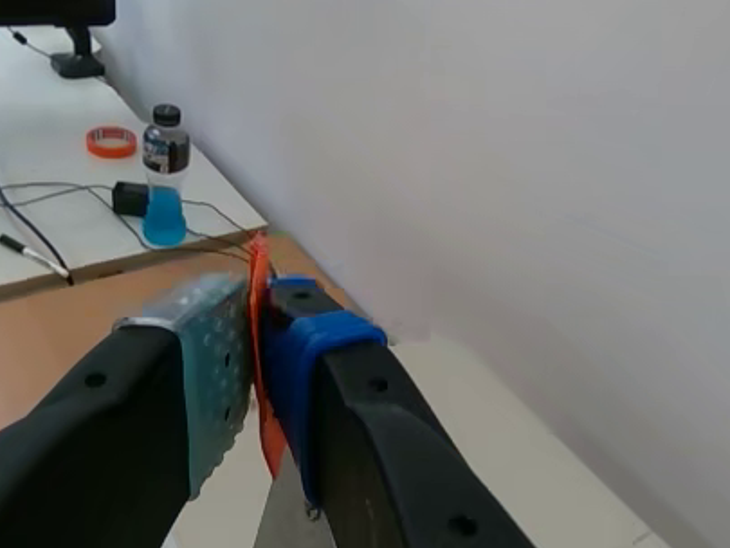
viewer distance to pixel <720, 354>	25 inches.
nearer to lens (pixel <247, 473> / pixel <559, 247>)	Pixel <247, 473>.
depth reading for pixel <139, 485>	4 inches.
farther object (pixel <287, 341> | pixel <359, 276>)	Pixel <359, 276>.
